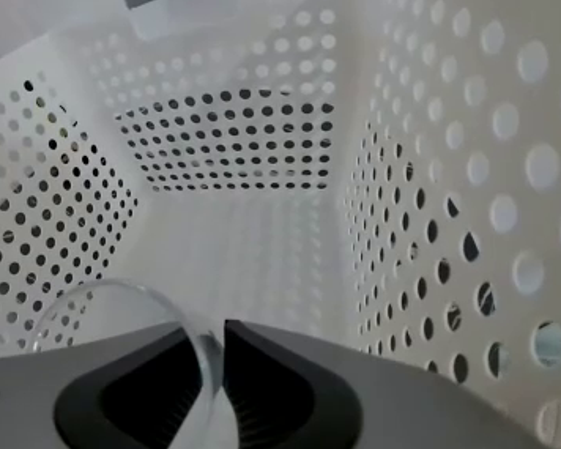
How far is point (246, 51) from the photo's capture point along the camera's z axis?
140mm

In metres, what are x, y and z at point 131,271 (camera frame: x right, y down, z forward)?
(-0.155, 0.054, 0.219)

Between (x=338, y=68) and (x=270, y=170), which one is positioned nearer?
(x=338, y=68)

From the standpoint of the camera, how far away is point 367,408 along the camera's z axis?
0.184ft

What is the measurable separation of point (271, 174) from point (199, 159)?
0.243 feet

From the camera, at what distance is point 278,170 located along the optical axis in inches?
8.98

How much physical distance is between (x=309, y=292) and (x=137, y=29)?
25.3 centimetres

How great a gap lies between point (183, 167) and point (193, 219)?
0.06m

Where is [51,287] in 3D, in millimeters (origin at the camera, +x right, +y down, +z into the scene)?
(-182, 58, 135)

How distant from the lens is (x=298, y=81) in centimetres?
15.8

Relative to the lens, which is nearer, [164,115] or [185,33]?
[185,33]

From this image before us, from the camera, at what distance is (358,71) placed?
14.4 cm

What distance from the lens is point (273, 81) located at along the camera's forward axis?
158 mm

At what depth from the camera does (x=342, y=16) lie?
11.9 cm

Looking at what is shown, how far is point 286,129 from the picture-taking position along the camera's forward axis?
194 mm

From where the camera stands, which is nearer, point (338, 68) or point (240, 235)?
point (338, 68)

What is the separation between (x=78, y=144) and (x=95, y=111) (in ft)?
0.12

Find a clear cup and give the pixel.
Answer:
(101,319)
